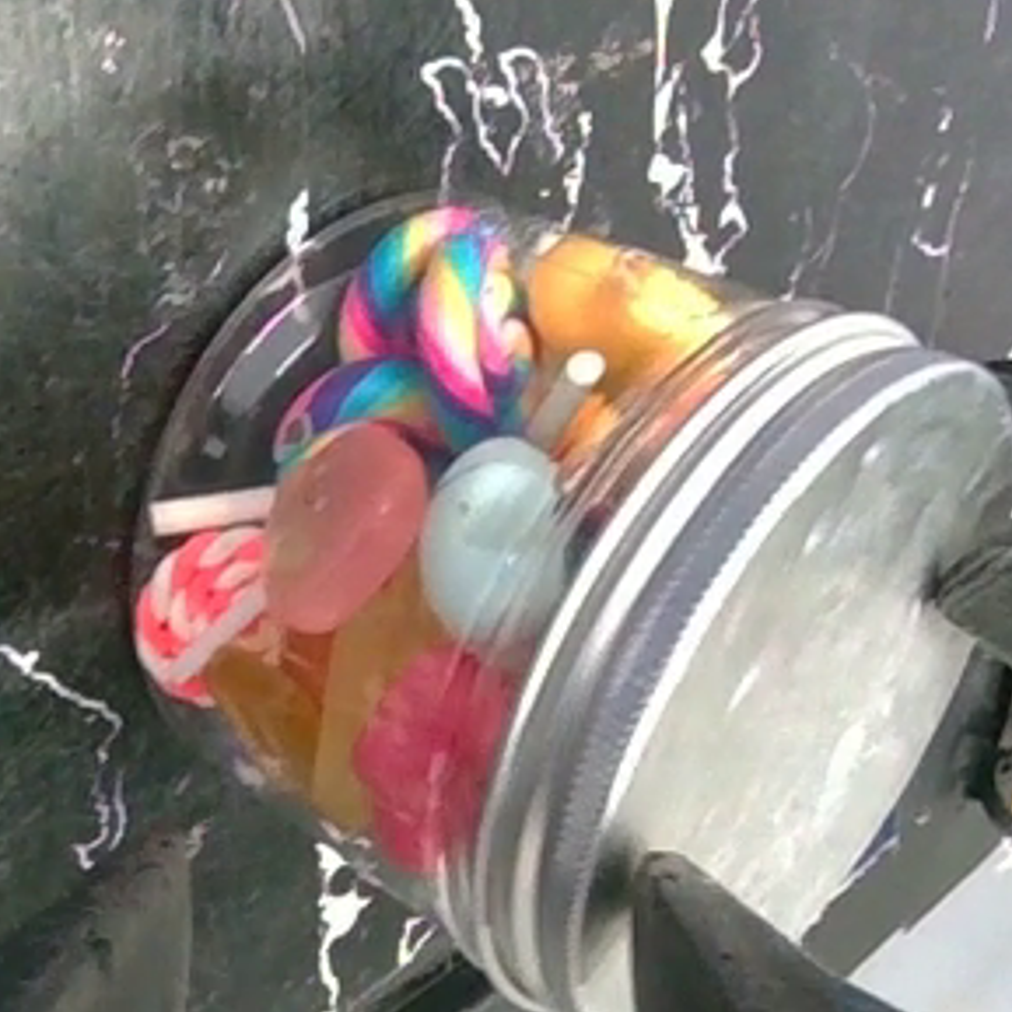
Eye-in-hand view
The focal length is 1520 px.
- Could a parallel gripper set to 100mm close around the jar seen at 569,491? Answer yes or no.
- yes
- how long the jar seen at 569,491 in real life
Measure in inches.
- 4.0in
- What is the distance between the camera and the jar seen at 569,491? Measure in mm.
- 139mm
